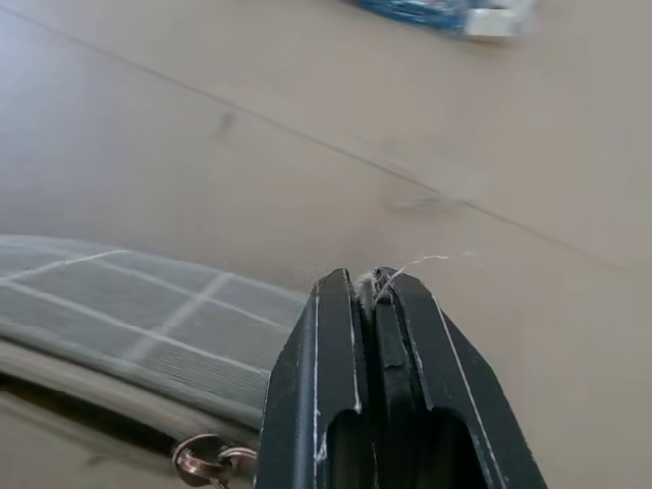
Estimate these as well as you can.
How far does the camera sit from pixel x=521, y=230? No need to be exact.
Around 9 inches.

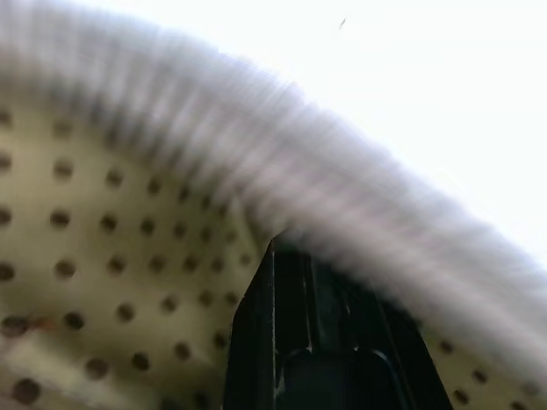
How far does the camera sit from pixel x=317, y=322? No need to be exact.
Around 2 inches.

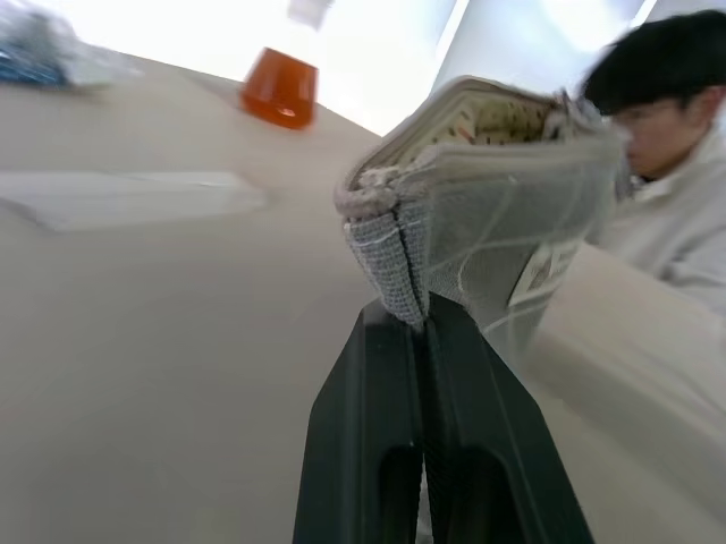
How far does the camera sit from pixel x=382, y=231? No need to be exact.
Around 3 inches.

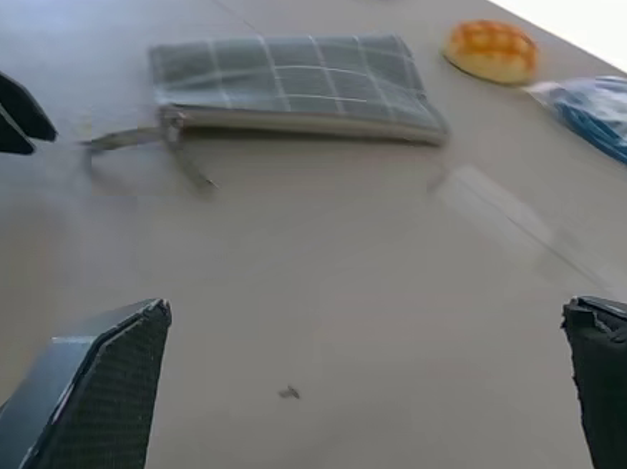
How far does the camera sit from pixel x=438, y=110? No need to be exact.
Around 19 inches.

